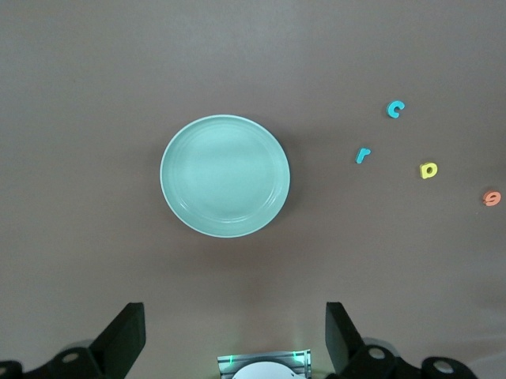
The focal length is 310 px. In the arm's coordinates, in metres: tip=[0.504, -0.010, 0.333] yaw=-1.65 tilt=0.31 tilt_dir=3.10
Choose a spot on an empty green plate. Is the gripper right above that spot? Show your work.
Empty green plate: at (225, 177)
Spot straight below the gripper: (245, 150)
Error right in the picture ≈ -0.032 m
Error up in the picture ≈ -0.043 m
Picture right, in the arm's axes = (cos(yaw), sin(yaw)) = (cos(-1.65), sin(-1.65)) = (-0.079, -0.997)
Picture up, in the arm's axes = (-sin(yaw), cos(yaw)) = (0.997, -0.079)
Move = error right × picture right + error up × picture up = -0.032 × (-0.079, -0.997) + (-0.043) × (0.997, -0.079) = (-0.040, 0.035) m
New position = tip + move = (0.504, -0.010) + (-0.040, 0.035) = (0.464, 0.025) m
Distance to move = √((-0.040)² + 0.035²) = 0.053 m
Lined up (within 0.02 m)? 0.053 ≥ 0.02, so no
